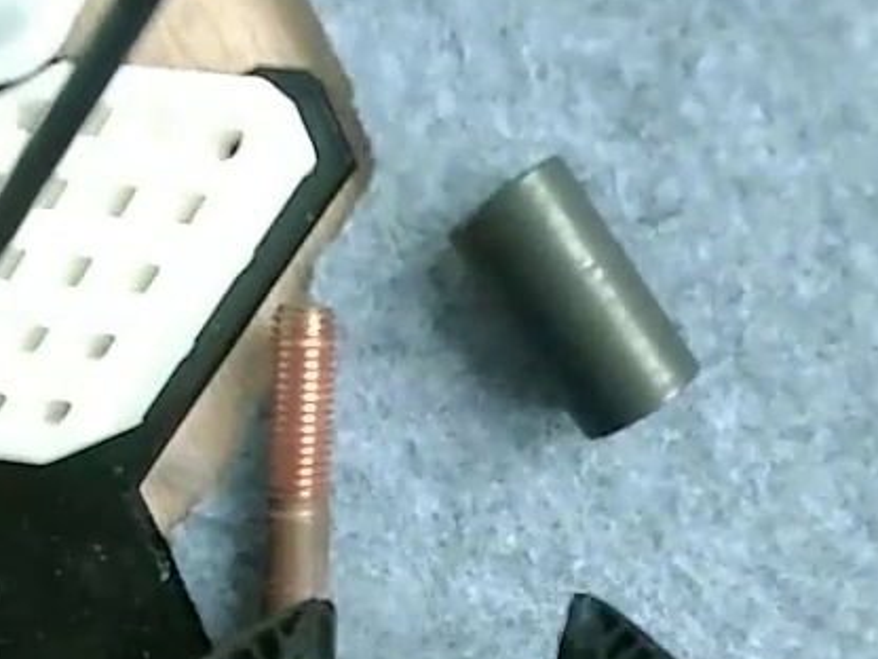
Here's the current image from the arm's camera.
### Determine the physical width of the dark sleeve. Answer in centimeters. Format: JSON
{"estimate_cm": 1.6}

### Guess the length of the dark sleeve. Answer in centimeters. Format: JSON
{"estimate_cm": 3.4}

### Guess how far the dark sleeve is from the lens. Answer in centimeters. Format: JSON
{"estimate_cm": 12.0}

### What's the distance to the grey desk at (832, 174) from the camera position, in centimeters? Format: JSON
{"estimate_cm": 12.8}

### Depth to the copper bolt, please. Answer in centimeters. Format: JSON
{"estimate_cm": 13.5}

